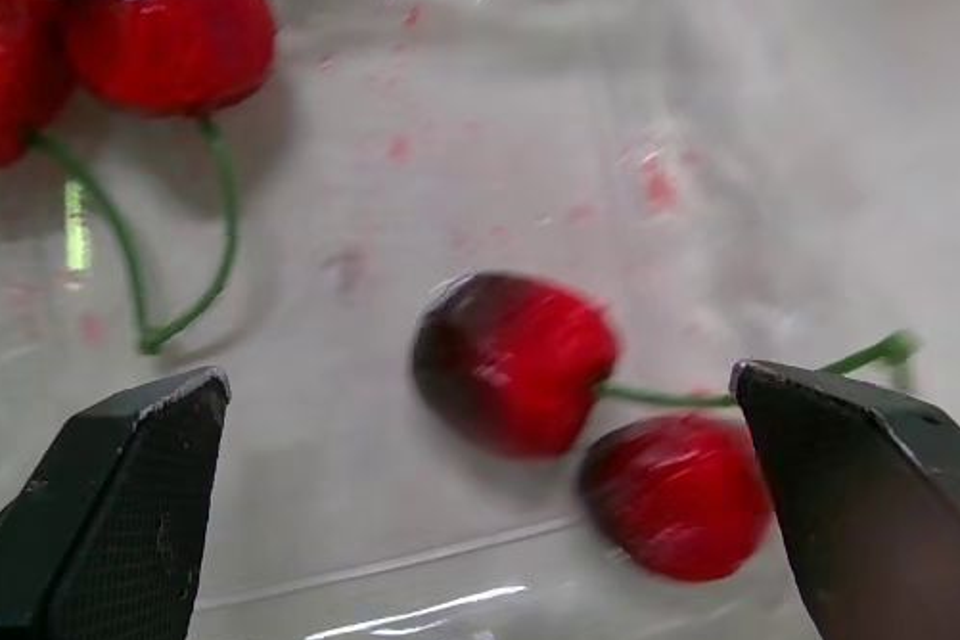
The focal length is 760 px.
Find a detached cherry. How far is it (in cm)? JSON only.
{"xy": [673, 489], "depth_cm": 11.7}
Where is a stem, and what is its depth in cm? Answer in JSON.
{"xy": [154, 338], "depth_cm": 12.7}
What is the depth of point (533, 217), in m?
0.13
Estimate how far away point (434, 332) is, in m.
0.12
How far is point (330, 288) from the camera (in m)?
0.13
